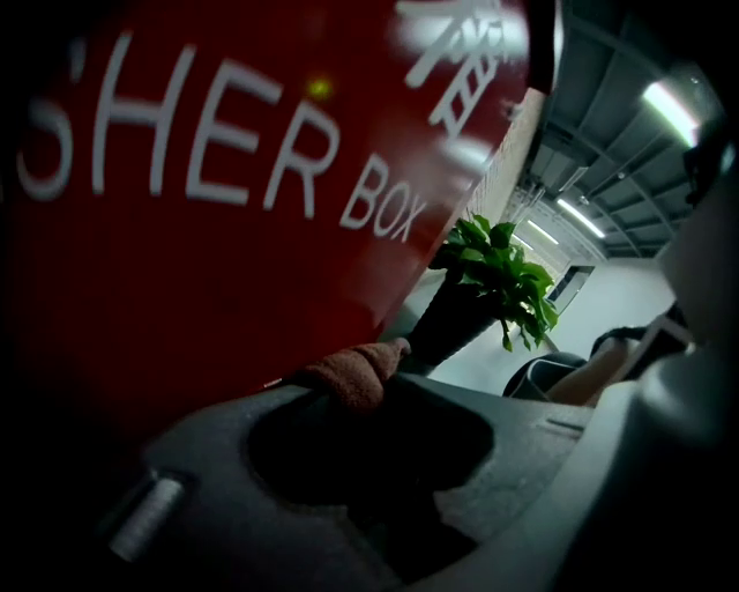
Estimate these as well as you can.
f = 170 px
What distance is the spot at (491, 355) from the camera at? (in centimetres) Approx. 104 cm.
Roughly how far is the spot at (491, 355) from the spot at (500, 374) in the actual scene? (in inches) Approx. 6 in.
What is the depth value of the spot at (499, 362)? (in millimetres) Approx. 1019 mm.
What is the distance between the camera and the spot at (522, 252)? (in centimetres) Approx. 49 cm.
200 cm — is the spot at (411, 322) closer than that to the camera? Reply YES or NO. YES.
